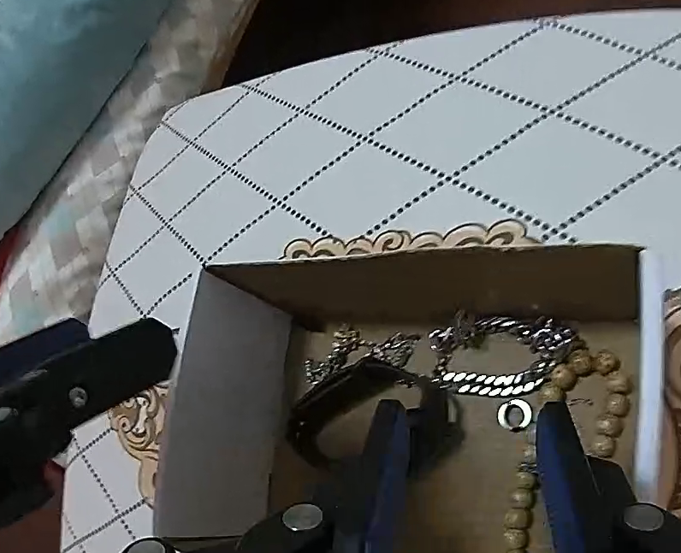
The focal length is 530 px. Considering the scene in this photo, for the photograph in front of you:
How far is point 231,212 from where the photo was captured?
32.5cm

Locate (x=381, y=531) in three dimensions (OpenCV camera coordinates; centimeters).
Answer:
(0.5, 4.3, 8.3)

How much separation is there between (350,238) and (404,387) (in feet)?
0.28

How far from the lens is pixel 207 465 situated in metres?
0.21

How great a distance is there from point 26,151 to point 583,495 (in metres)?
0.47

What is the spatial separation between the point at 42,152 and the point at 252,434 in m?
0.34

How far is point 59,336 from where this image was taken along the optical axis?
18.2 centimetres

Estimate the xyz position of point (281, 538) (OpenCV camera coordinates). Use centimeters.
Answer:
(-1.1, 4.1, 7.7)

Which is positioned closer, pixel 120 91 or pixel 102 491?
pixel 102 491

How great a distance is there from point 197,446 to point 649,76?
0.27 metres

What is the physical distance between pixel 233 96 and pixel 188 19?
7.88 inches

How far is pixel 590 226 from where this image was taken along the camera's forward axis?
20.5cm

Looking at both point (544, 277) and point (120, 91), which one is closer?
point (544, 277)

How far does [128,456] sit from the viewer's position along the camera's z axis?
307 millimetres

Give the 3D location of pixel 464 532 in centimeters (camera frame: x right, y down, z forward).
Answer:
(4.5, 10.3, 18.9)

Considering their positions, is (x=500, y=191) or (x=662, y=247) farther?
(x=500, y=191)

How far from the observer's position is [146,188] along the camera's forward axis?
391 mm

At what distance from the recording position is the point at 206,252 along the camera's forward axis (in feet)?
1.06

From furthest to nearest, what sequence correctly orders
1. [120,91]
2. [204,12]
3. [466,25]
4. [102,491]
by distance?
[466,25]
[204,12]
[120,91]
[102,491]

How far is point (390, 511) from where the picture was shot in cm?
8.9

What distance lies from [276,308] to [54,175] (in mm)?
324

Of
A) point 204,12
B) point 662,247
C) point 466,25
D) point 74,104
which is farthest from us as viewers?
point 466,25

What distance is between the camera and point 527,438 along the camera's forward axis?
0.609 feet
